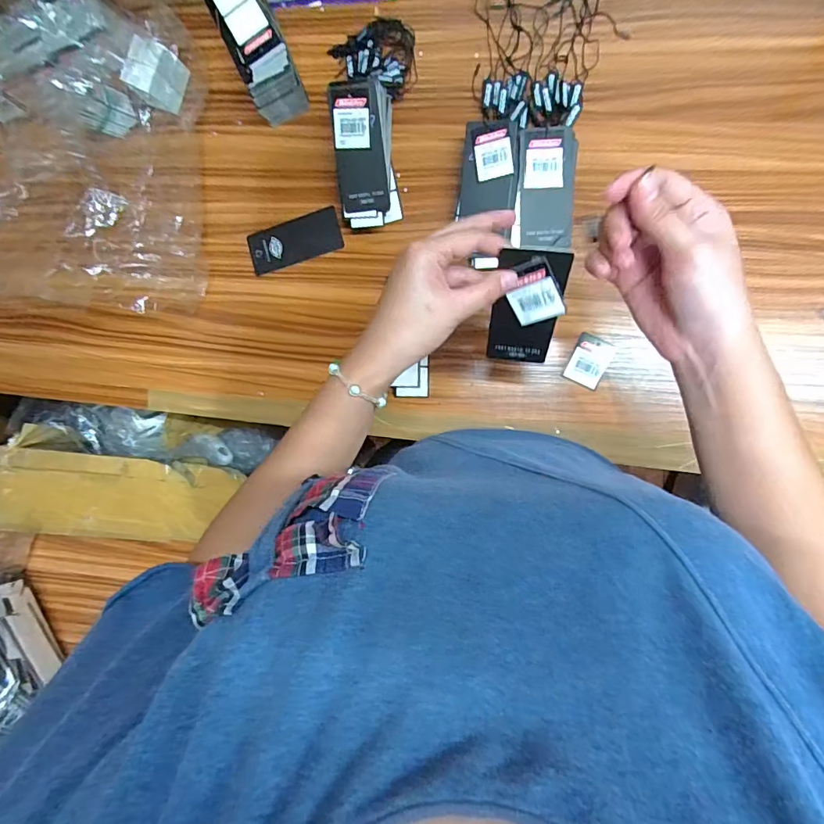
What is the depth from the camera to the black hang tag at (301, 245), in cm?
51.5
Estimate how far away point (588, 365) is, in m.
0.47
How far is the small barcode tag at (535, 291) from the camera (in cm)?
33.2
